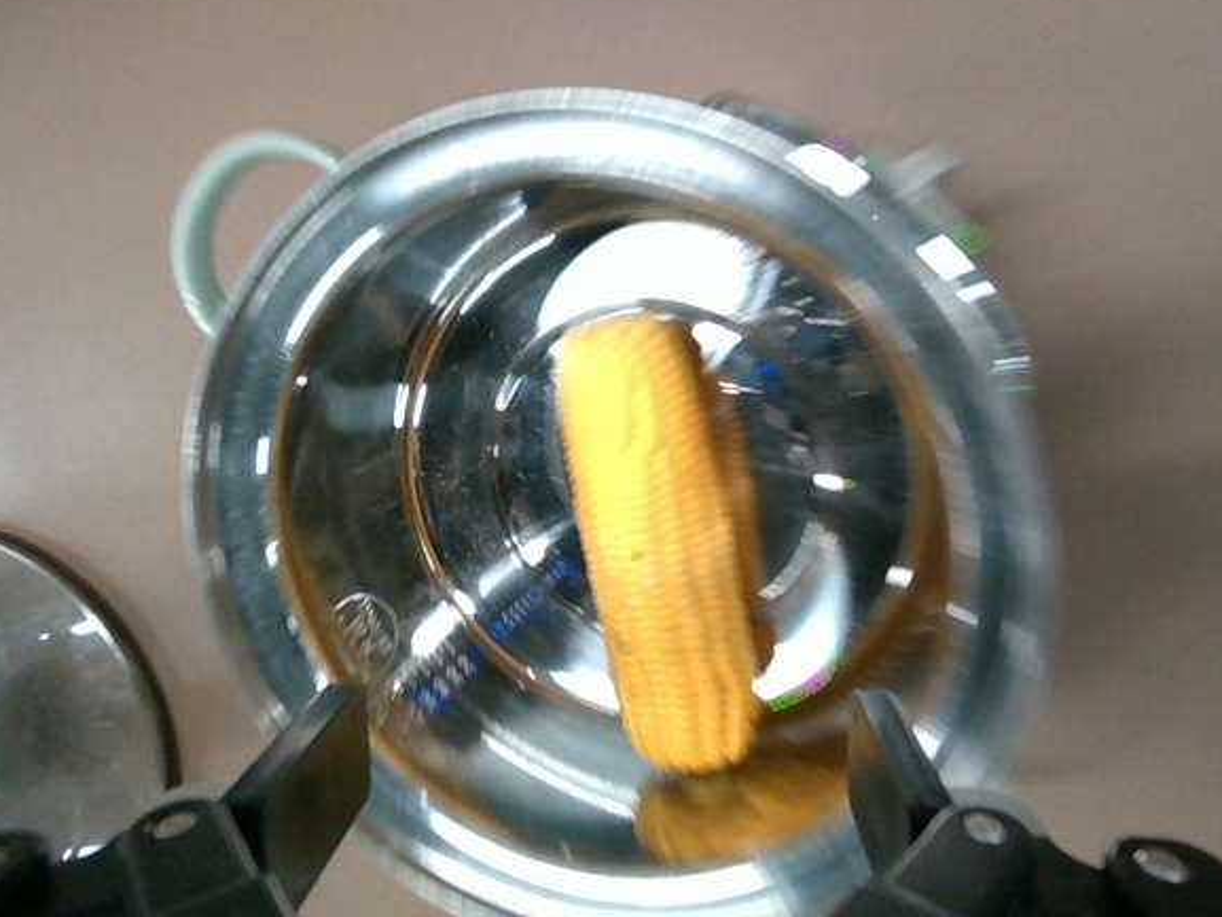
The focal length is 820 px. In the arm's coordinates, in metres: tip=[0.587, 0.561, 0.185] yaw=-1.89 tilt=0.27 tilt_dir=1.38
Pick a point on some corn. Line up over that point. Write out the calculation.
Corn: pixel (661, 494)
Where the gripper would land: (692, 593)
Offset right in the picture ≈ -0.008 m
Offset up in the picture ≈ 0.028 m
Picture right, in the arm's axes = (cos(yaw), sin(yaw)) = (cos(-1.89), sin(-1.89)) = (-0.314, -0.949)
Picture up, in the arm's axes = (-sin(yaw), cos(yaw)) = (0.949, -0.314)
Move = offset right × picture right + offset up × picture up = -0.008 × (-0.314, -0.949) + 0.028 × (0.949, -0.314) = (0.029, -0.001) m
Target = tip + move = (0.587, 0.561) + (0.029, -0.001) = (0.616, 0.560) m
Length of the move = √(0.029² + (-0.001)²) = 0.029 m
Already lined up (within 0.02 m)? 0.029 ≥ 0.02, so no
